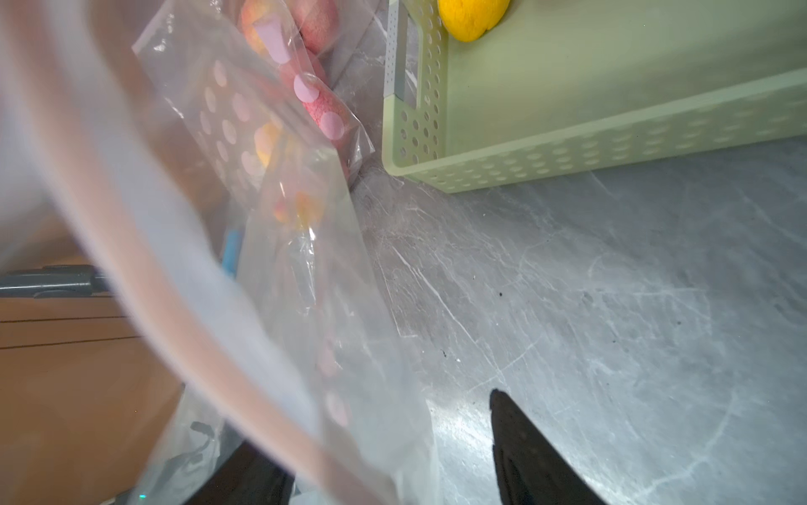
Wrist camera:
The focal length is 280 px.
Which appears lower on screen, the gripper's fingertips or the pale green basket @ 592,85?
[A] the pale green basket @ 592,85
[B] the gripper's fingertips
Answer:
[B]
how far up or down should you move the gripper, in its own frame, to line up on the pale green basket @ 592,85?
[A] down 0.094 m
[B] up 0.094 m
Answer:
[B]
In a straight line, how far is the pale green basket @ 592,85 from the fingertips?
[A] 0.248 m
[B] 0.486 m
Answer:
[A]
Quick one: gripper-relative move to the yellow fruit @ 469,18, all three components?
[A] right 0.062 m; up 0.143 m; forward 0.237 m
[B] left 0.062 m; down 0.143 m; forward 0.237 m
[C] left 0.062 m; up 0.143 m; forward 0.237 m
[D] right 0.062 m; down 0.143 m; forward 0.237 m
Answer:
[A]
